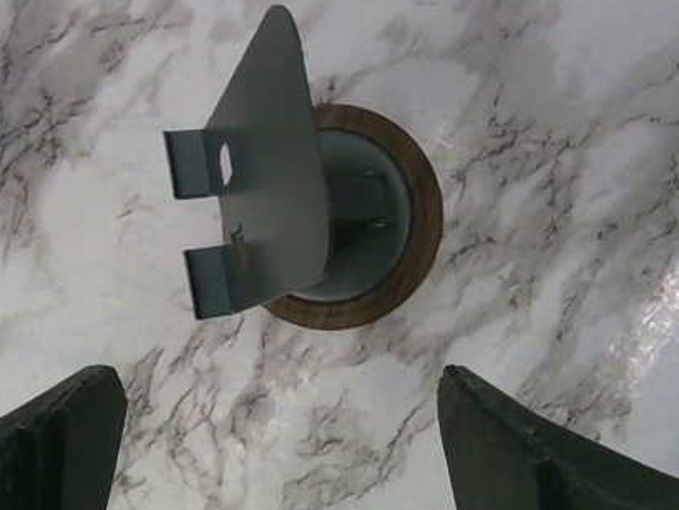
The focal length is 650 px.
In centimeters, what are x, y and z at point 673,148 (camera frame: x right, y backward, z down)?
(12.5, -25.3, -3.9)

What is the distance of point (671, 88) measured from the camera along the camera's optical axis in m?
0.254

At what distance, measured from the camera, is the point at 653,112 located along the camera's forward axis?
0.255 meters

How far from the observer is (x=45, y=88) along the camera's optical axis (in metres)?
0.312

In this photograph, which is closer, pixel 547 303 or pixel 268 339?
pixel 547 303

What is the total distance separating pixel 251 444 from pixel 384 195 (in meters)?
0.125

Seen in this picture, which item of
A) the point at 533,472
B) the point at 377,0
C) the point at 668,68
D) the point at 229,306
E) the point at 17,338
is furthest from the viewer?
the point at 17,338

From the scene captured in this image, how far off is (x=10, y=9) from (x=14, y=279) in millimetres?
133

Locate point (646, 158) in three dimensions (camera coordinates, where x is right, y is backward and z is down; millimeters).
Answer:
(116, -255, -36)

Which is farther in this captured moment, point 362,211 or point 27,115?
point 27,115

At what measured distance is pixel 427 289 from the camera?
0.887 feet

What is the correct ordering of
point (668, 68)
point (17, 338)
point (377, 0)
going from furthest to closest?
1. point (17, 338)
2. point (377, 0)
3. point (668, 68)

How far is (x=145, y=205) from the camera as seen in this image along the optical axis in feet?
0.979

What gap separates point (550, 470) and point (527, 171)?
0.635 ft

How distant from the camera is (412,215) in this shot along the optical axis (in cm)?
26.3

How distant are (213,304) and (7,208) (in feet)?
0.509

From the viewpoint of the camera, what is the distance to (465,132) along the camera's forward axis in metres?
0.269

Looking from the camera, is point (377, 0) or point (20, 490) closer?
point (20, 490)

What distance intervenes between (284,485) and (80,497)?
17.6cm

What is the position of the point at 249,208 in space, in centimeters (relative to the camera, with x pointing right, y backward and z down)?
(-2.7, -19.5, -1.4)

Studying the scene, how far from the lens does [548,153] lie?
0.262 meters

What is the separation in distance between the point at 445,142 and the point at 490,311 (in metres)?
0.071

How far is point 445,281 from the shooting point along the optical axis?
26.9cm
